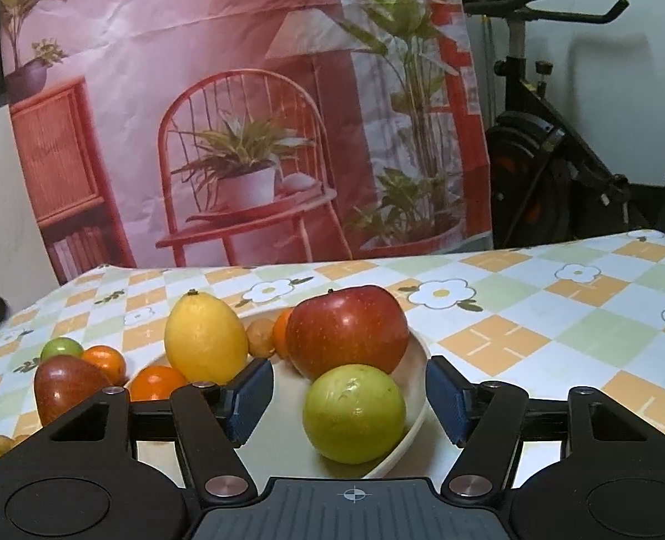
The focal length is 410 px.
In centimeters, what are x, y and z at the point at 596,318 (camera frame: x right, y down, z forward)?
(18.3, 3.4, 24.5)

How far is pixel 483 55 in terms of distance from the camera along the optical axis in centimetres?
114.0

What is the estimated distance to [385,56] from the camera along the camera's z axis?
98.8 cm

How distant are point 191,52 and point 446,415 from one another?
963mm

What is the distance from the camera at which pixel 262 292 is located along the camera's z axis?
0.425 m

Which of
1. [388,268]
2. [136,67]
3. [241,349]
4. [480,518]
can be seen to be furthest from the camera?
[136,67]

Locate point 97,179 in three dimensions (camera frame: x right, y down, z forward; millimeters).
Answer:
(-535, -204, 821)

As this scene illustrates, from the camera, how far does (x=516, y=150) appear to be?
1.137 m

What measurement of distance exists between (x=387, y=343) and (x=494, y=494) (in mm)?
157

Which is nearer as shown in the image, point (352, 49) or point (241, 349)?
point (241, 349)

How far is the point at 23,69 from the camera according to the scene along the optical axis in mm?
671

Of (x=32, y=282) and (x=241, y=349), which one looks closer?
(x=241, y=349)

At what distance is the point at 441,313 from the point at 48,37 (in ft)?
3.288

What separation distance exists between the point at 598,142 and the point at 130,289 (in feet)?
4.491

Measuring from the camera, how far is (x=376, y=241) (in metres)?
1.126

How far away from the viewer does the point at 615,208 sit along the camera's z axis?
83.0 centimetres

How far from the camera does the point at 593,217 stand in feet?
3.176

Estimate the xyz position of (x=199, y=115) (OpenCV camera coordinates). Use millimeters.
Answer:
(-308, -352, 872)

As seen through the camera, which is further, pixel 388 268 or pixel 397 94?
pixel 397 94

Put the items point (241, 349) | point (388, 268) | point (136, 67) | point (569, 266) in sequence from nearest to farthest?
point (241, 349) → point (569, 266) → point (388, 268) → point (136, 67)

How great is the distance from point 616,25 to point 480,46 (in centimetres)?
46.5

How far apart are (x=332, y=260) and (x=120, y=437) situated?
102.9cm

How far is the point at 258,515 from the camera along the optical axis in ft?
0.168
